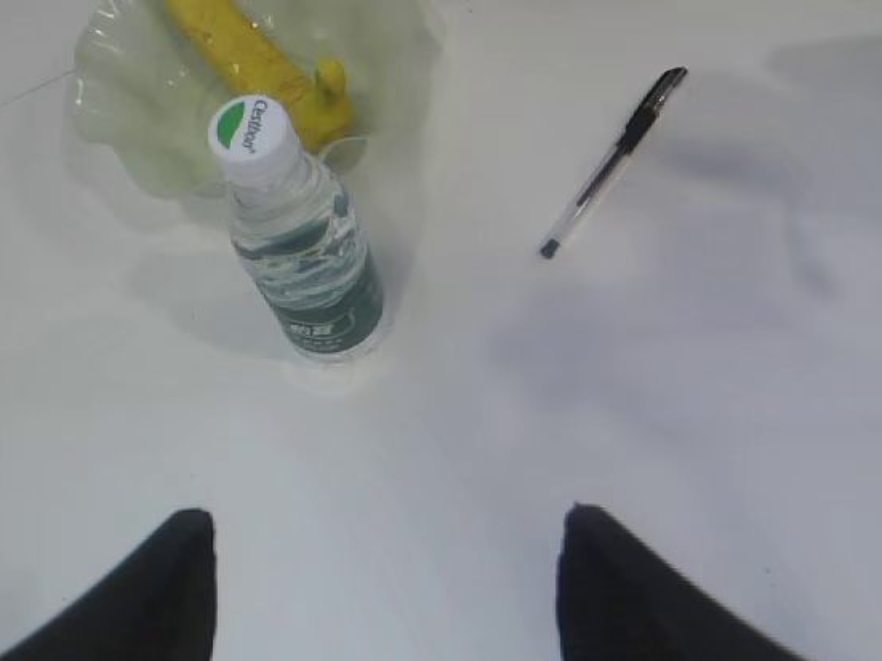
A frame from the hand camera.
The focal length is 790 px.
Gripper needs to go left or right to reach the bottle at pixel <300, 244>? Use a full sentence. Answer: From the hand's current position, the bottle at pixel <300, 244> is to the left.
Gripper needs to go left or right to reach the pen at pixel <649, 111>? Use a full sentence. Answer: From the hand's current position, the pen at pixel <649, 111> is to the right.
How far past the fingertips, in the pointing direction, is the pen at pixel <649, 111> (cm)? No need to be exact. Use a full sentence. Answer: Along the tool axis, the pen at pixel <649, 111> sits beyond the tool tip by 40 cm.
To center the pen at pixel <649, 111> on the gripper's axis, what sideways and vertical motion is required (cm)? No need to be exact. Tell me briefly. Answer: Go 16 cm right and 4 cm up.
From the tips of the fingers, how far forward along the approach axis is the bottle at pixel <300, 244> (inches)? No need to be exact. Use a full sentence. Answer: The fingertips would come level with the bottle at pixel <300, 244> after a forward move of 9 in.
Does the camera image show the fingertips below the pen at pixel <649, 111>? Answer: Yes.
